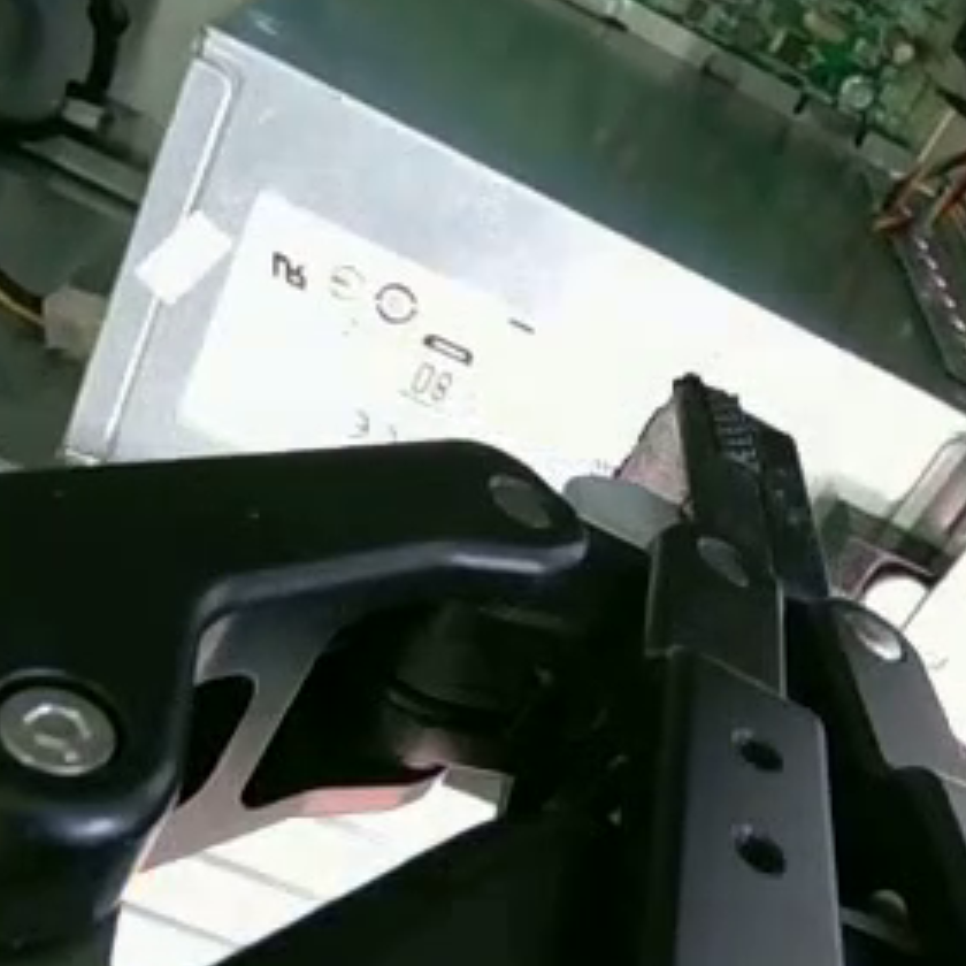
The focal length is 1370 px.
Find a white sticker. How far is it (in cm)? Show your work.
Position in the image: (336, 343)
Endpoints: (218, 307), (515, 419)
Span in the image = √((515 - 218)² + (419 - 307)²) = 317 px
Actual span ≈ 5.0 cm
Distance = focal length · actual span / span in the image = 1370 · 5.0 / 317 = 21.6 cm
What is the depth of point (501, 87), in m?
0.242
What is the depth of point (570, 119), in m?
0.247
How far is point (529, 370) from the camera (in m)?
0.218
